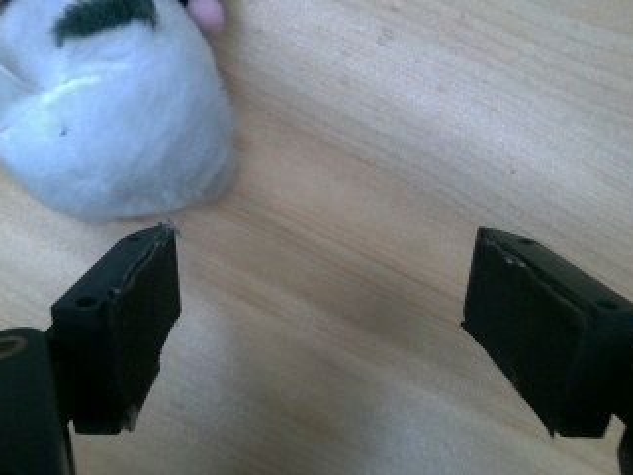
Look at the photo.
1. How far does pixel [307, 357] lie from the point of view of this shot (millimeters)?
130 mm.
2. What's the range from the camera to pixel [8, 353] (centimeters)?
6.0 cm.
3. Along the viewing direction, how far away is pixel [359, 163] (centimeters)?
12.9 cm.
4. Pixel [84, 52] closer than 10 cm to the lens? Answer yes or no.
Yes.
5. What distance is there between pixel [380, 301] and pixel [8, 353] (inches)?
3.7 in.
